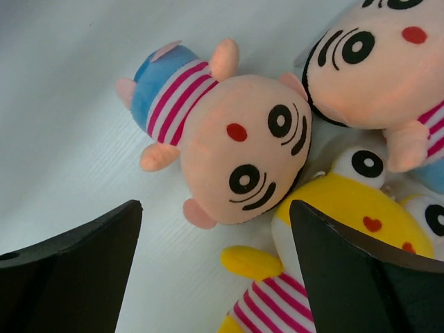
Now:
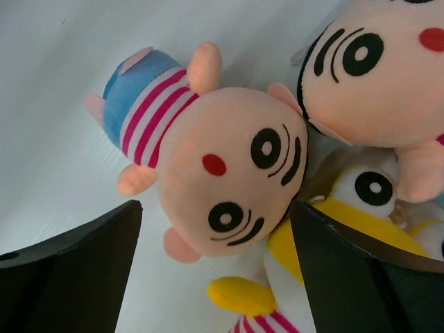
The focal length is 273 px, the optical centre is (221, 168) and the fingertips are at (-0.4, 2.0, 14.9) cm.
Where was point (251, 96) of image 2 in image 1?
[266, 81]
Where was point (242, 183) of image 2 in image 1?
[260, 148]
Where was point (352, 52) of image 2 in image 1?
[350, 46]
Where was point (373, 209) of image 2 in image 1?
[368, 180]
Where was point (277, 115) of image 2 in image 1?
[288, 96]
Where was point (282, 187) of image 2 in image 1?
[292, 157]
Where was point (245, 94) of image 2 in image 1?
[262, 78]
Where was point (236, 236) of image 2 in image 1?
[252, 199]
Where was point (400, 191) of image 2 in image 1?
[390, 164]
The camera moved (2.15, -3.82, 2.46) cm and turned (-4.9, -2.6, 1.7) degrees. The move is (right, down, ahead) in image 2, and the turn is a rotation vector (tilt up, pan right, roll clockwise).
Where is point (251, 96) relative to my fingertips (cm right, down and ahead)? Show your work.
In image 1: (266, 81)
Lens distortion: small
Corrected for the turn = (266, 81) rotated by (4.9, 2.6, -1.7) degrees = (277, 52)
Shift in y = 52 - 96 = -44 px
Pixels from centre = 52 - 168 = -116 px
Depth = (focal length * move down - pixels from centre * move ahead) / shift = (273 * (-3.82) - (-116) * 2.46) / (-44) = (-1042.86 - (-285.36)) / (-44) = -757.5 / (-44) = 17.2 cm
Right of the camera = (x - centre x) * depth / focal length = (251 - 221) * 17.2 / 273 = 1.9 cm
Down from the camera = (y - centre y) * depth / focal length = (96 - 168) * 17.2 / 273 = -4.5 cm
From the fingertips = (right, down, depth) - fingertips = (1.9, -4.5, 17.2) - (-0.4, 2.0, 14.9) = (2.3, -6.5, 2.3) cm
Between the fingers? no
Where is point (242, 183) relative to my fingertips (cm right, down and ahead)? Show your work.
In image 1: (260, 148)
Lens distortion: small
Corrected for the turn = (260, 148) rotated by (4.9, 2.6, -1.7) degrees = (272, 123)
Shift in y = 123 - 183 = -60 px
Pixels from centre = 123 - 168 = -45 px
Depth = (focal length * move down - pixels from centre * move ahead) / shift = (273 * (-3.82) - (-45) * 2.46) / (-60) = (-1042.86 - (-110.7)) / (-60) = -932.16 / (-60) = 15.5 cm
Right of the camera = (x - centre x) * depth / focal length = (242 - 221) * 15.5 / 273 = 1.2 cm
Down from the camera = (y - centre y) * depth / focal length = (183 - 168) * 15.5 / 273 = 0.9 cm
From the fingertips = (right, down, depth) - fingertips = (1.2, 0.9, 15.5) - (-0.4, 2.0, 14.9) = (1.6, -1.1, 0.6) cm
Between the fingers? maybe
